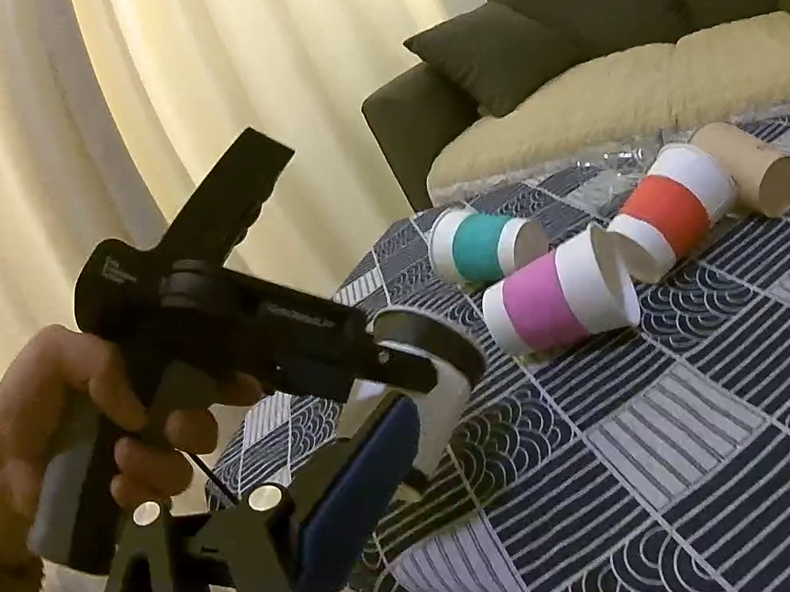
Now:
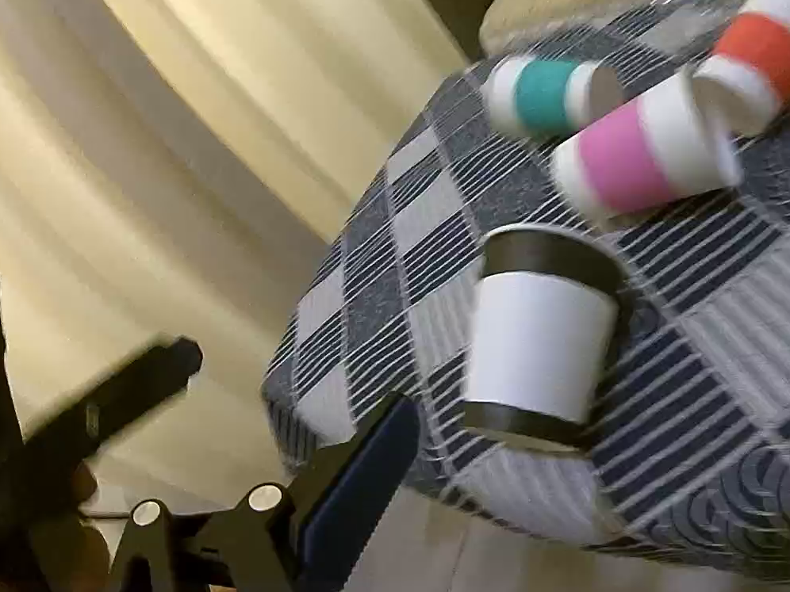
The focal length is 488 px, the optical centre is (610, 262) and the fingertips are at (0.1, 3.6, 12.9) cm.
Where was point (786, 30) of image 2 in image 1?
[682, 190]
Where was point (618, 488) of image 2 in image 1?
[530, 570]
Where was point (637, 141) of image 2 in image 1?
[552, 285]
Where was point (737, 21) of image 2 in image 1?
[642, 184]
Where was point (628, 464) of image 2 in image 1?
[539, 551]
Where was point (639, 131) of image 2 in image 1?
[555, 277]
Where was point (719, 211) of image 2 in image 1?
[622, 345]
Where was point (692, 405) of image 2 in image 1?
[595, 500]
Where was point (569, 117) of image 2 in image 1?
[502, 267]
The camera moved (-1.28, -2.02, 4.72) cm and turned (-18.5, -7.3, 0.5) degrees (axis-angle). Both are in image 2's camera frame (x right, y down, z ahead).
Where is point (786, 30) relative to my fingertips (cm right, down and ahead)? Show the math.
Same point in image 1: (682, 190)
Lens distortion: too large to triangulate
Estimated depth ≈ 25.8 cm
Right of the camera ≈ 10.7 cm
Down from the camera ≈ -14.1 cm
From the fingertips = (right, down, depth) − fingertips = (10.7, -14.1, 25.8) − (0.1, 3.6, 12.9) = (10.6, -17.7, 12.9) cm
Between the fingers? no
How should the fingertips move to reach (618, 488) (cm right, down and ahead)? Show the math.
Same point in image 1: (530, 570)
Lens distortion: too large to triangulate
Estimated depth ≈ 20.0 cm
Right of the camera ≈ 0.3 cm
Down from the camera ≈ 10.0 cm
From the fingertips = (right, down, depth) − fingertips = (0.3, 10.0, 20.0) − (0.1, 3.6, 12.9) = (0.2, 6.4, 7.1) cm
Between the fingers? no
